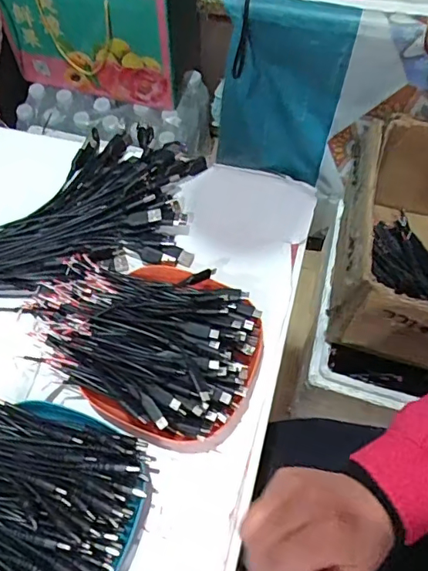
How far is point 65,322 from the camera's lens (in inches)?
15.77

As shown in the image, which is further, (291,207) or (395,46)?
(395,46)

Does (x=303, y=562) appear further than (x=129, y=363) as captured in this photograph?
No

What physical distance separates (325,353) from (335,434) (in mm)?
218

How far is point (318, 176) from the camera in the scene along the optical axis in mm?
886

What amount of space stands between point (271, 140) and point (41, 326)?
22.02 inches

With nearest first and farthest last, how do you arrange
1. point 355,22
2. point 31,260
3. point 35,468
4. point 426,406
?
point 35,468 → point 426,406 → point 31,260 → point 355,22

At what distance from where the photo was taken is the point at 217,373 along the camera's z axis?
37.6 centimetres

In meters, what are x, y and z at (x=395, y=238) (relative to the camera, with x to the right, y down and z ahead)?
(0.240, -0.063, 0.711)

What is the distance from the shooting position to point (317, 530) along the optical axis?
0.331 metres

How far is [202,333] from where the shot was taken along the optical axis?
1.253 feet

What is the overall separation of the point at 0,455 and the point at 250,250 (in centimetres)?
27.9

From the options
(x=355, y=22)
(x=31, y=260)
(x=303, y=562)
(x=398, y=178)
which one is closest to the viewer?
(x=303, y=562)

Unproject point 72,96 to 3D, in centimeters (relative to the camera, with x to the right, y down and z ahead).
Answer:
(-28.0, -37.2, 98.3)

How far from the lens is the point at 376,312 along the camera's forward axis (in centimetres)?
62.2

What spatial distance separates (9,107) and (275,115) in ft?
1.700

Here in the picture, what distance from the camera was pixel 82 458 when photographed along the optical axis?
0.356 metres

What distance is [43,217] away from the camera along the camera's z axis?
19.16 inches

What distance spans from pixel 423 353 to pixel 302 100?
0.390 metres

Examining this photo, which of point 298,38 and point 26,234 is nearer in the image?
point 26,234

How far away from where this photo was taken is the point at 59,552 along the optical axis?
1.069ft

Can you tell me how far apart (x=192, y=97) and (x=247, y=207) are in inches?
22.06

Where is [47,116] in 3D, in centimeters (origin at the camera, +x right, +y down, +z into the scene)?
(-32.0, -32.2, 95.3)
